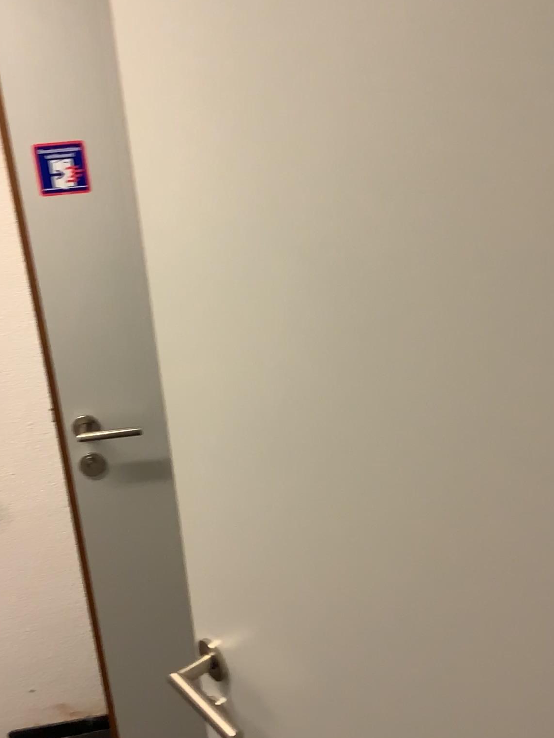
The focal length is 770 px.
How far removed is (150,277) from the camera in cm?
76

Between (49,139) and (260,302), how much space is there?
876mm

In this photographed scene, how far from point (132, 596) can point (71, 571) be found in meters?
0.33

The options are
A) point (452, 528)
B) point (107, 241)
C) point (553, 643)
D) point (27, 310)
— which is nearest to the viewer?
point (553, 643)

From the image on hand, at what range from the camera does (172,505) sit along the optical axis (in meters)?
1.66

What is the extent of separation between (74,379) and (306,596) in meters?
0.93

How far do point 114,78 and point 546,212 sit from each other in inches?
43.8

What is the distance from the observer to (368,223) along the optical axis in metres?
0.53

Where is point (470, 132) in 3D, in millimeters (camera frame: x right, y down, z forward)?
(111, -136, 443)

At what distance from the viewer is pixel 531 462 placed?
1.57 feet

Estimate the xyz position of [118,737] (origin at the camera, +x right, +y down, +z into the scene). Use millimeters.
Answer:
(-376, 873, 1849)

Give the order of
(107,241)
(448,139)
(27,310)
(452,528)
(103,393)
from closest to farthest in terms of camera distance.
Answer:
(448,139)
(452,528)
(107,241)
(103,393)
(27,310)

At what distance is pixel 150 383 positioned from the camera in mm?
1563

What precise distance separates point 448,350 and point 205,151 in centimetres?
27

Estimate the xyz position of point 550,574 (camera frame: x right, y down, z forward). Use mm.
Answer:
(171, 129, 493)

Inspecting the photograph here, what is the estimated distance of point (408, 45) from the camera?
1.50 ft

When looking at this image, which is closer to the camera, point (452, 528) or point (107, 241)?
point (452, 528)

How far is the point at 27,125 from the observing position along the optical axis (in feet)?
4.37

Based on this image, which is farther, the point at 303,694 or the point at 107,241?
the point at 107,241

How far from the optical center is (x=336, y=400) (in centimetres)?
61

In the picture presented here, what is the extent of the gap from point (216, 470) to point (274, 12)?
43 cm

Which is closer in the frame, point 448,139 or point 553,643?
point 448,139

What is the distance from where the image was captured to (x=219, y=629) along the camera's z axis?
2.86ft
